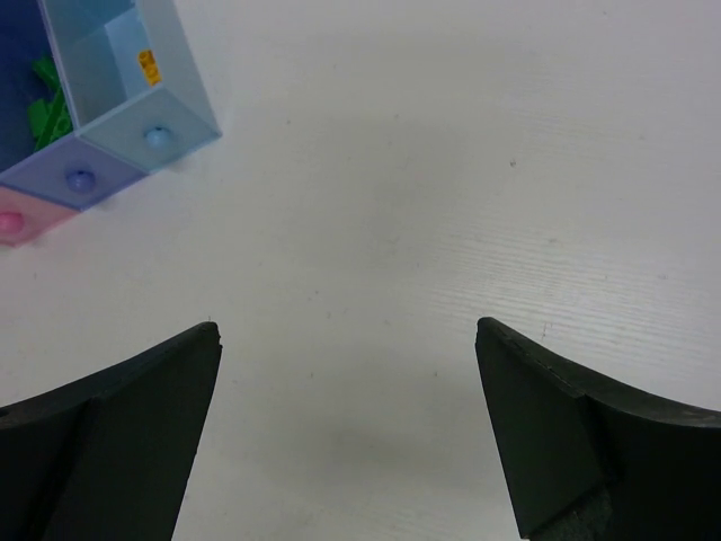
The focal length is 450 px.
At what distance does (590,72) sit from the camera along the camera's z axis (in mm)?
303

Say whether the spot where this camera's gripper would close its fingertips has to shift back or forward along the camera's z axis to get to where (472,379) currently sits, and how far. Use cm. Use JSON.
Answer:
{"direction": "forward", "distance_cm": 14.0}

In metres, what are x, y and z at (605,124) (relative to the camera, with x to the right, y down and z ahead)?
(0.162, -0.100, 0.295)

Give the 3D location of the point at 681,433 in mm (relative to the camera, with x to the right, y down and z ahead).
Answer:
(38, 19, 53)

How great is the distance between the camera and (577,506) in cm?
7.9

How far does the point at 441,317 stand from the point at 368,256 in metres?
0.066

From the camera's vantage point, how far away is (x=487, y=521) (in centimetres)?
27.5

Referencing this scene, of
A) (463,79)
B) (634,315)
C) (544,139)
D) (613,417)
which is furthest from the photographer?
(463,79)

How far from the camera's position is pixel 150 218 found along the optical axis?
1.210 feet

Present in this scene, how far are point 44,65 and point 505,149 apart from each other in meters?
0.411

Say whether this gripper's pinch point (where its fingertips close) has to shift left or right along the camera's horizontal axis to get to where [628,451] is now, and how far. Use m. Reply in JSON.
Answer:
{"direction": "right", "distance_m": 0.043}

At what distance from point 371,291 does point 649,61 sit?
0.797ft

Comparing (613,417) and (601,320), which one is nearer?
(613,417)

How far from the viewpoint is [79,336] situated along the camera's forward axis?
367 mm

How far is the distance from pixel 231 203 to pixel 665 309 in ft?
1.019

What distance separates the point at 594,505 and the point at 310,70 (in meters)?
0.355

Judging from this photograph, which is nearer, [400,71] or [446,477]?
[446,477]

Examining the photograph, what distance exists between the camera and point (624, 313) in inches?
10.81

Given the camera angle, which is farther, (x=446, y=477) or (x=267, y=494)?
(x=267, y=494)

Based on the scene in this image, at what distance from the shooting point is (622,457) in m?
0.064

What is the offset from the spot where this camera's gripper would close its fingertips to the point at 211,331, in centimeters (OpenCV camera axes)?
(-4.4, 0.0, -0.6)

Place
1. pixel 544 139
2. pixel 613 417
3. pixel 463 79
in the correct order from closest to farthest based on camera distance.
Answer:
pixel 613 417, pixel 544 139, pixel 463 79

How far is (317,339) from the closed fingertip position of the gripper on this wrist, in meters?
0.174

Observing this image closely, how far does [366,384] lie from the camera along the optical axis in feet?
1.001

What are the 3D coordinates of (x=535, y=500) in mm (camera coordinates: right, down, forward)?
(39, 51, 98)

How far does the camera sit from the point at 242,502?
1.027ft

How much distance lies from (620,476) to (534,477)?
0.120ft
